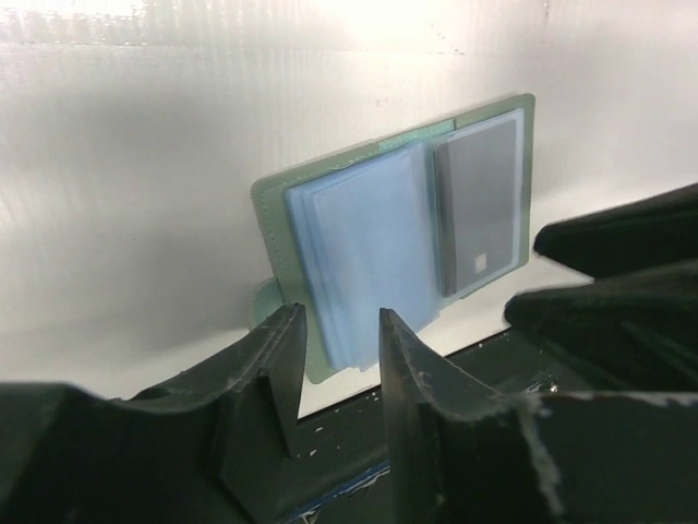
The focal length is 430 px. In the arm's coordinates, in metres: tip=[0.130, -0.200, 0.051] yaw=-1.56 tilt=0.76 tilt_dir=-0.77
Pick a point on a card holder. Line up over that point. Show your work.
Card holder: pixel (404, 223)
Where the gripper would land: (293, 276)
Gap right in the image: about 0.055 m
Gap up in the image: about 0.015 m
Image right, in the arm's axes = (cos(yaw), sin(yaw)) = (cos(-1.56), sin(-1.56)) = (0.011, -1.000)
Image up, in the arm's axes = (-sin(yaw), cos(yaw)) = (1.000, 0.011)
Move = gap right * image right + gap up * image up = 0.055 * (0.011, -1.000) + 0.015 * (1.000, 0.011) = (0.016, -0.055) m
Goal = tip + move = (0.130, -0.200) + (0.016, -0.055) = (0.146, -0.255) m
Distance to move = sqrt(0.016^2 + (-0.055)^2) = 0.057 m
Lined up before moving (within 0.02 m)? 0.057 >= 0.02, so no
